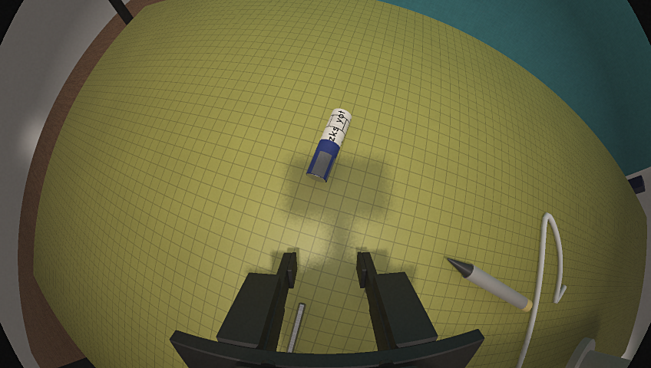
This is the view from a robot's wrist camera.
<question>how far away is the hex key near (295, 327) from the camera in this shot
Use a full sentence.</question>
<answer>Seen from the camera, the hex key near (295, 327) lies at a depth of 11.8 centimeters.</answer>
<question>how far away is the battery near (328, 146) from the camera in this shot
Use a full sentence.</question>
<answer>Seen from the camera, the battery near (328, 146) lies at a depth of 13.5 centimeters.</answer>
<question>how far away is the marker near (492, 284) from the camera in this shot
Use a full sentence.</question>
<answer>Seen from the camera, the marker near (492, 284) lies at a depth of 11.7 centimeters.</answer>
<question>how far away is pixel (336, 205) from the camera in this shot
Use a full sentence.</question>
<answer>Seen from the camera, pixel (336, 205) lies at a depth of 14.1 centimeters.</answer>
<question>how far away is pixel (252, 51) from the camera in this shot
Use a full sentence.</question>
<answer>Seen from the camera, pixel (252, 51) lies at a depth of 17.3 centimeters.</answer>
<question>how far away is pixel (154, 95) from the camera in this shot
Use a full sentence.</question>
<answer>Seen from the camera, pixel (154, 95) lies at a depth of 16.3 centimeters.</answer>
